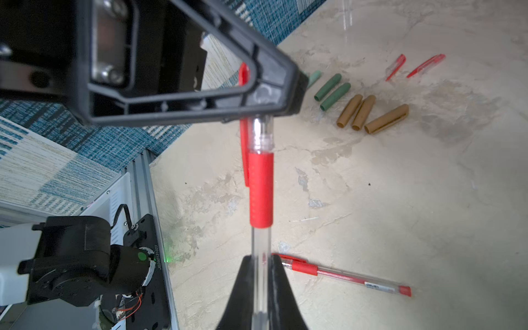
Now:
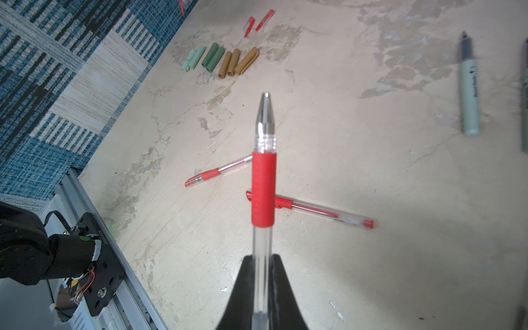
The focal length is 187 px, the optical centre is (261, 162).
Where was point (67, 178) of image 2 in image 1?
[140, 160]
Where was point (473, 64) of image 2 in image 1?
out of view
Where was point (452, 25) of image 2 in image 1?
out of view
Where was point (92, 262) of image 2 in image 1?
[142, 286]
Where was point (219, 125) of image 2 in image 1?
[325, 195]
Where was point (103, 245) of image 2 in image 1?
[156, 270]
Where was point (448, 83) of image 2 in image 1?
out of view
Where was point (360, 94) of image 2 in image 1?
out of view
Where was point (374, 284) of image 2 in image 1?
out of view
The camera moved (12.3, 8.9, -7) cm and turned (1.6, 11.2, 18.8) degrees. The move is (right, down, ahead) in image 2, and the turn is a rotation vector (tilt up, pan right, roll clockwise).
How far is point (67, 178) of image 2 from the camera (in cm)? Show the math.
Same point in image 1: (140, 160)
Lens distortion: small
Without the rotation = (140, 160) rotated by (-1.6, -11.2, -18.8) degrees = (88, 218)
Shift in y = 218 - 178 = 40 px
Pixels from centre = 218 - 162 = 56 px
Depth = (focal length * move down - pixels from centre * move ahead) / shift = (187 * 8.9 - 56 * (-7)) / 40 = (1664.3 - (-392)) / 40 = 2056.3 / 40 = 51.4 cm
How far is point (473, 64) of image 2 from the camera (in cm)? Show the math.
Same point in image 1: out of view, so can't triangulate
Depth: about 19.4 cm
